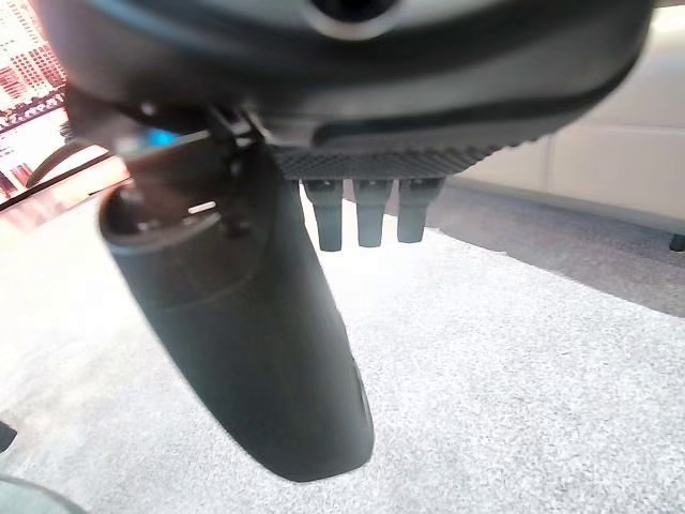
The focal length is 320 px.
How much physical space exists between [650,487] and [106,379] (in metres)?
1.02

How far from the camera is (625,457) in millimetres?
337

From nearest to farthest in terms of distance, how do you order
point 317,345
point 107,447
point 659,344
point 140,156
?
point 140,156 → point 317,345 → point 659,344 → point 107,447

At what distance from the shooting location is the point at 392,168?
7.2cm

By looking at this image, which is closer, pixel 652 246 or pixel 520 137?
pixel 520 137

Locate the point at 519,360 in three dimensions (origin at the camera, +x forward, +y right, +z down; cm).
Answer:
(46.6, 25.7, 13.7)

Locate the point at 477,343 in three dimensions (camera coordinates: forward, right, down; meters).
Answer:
(0.511, 0.216, 0.123)

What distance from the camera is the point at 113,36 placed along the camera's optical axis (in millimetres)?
43

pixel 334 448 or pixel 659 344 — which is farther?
pixel 659 344

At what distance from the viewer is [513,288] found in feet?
1.87

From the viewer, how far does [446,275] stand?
656 mm

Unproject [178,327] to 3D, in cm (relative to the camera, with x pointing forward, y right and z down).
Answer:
(6.3, -3.2, 1.2)

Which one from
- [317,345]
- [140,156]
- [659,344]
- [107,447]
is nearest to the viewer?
[140,156]

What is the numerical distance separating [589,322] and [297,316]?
55.0cm

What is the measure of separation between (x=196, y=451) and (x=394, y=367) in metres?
0.37

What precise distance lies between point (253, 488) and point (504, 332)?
0.45 meters

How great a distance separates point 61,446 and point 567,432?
36.59 inches

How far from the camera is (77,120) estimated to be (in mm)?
53

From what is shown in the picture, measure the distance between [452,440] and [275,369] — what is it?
431 millimetres

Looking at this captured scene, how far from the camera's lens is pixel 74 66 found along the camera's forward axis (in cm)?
4.8

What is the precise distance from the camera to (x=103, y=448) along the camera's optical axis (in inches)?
24.72

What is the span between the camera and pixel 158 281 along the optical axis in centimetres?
5.8

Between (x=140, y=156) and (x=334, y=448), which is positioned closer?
(x=140, y=156)
